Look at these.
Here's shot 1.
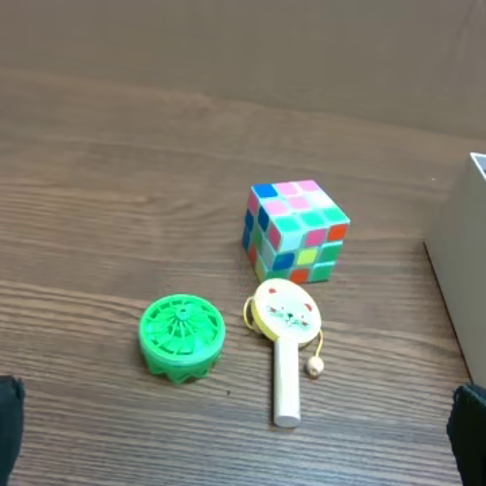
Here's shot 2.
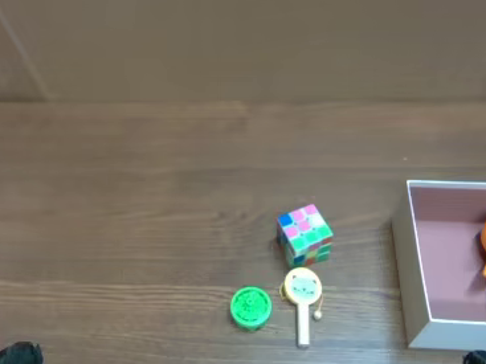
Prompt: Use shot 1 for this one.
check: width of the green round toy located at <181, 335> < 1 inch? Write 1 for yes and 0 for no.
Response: 0

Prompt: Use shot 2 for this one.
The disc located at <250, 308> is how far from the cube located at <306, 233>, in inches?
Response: I get 5 inches.

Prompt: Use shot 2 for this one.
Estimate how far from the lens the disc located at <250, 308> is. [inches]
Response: It's roughly 21 inches from the lens.

